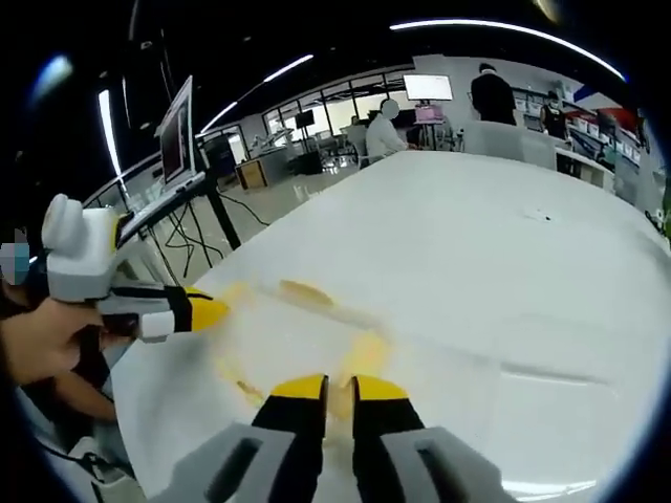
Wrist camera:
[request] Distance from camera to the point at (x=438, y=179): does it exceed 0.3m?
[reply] yes
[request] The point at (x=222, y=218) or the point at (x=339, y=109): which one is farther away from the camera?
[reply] the point at (x=339, y=109)
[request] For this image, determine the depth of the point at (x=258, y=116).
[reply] approx. 4.76m
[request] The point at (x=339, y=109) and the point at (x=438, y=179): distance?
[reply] approx. 5.24m
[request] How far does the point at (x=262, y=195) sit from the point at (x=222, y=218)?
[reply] approx. 3.44m
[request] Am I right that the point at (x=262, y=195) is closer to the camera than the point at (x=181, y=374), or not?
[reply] no
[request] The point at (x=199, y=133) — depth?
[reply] approx. 4.24m
